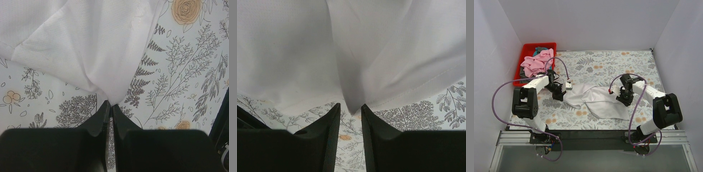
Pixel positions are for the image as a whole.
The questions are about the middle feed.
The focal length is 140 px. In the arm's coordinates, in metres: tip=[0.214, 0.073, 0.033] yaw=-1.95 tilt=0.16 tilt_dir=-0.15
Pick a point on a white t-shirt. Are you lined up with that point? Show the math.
White t-shirt: at (355, 71)
Going straight down, the gripper lands at: (351, 91)
Gap right in the picture: about 0.004 m
Gap up in the picture: about 0.028 m
Picture right, in the arm's axes = (cos(yaw), sin(yaw)) = (cos(-1.95), sin(-1.95)) = (-0.370, -0.929)
Picture up, in the arm's axes = (-sin(yaw), cos(yaw)) = (0.929, -0.370)
Move = gap right * picture right + gap up * picture up = 0.004 * (-0.370, -0.929) + 0.028 * (0.929, -0.370) = (0.025, -0.014) m
New position = tip + move = (0.214, 0.073) + (0.025, -0.014) = (0.239, 0.059) m
Distance to move = sqrt(0.025^2 + (-0.014)^2) = 0.029 m
Lined up (within 0.02 m)? 0.029 >= 0.02, so no
